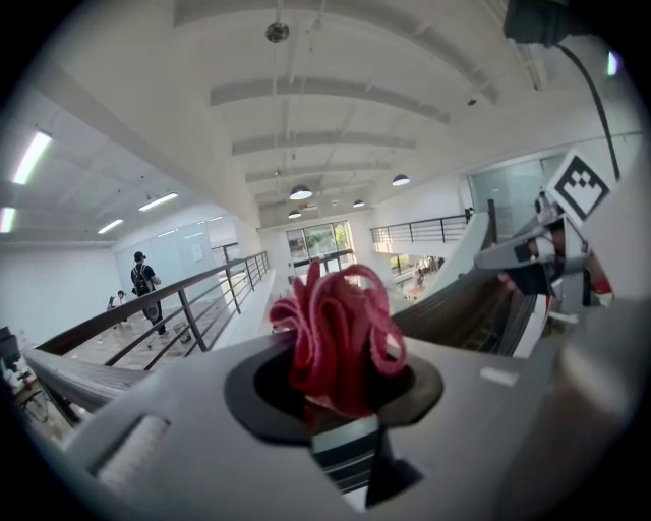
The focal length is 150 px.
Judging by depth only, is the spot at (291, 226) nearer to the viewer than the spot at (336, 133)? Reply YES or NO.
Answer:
NO
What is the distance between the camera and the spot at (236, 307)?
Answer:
The spot at (236, 307) sits about 2.23 m away.
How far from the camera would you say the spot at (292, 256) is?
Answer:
It's roughly 7.55 m from the lens.
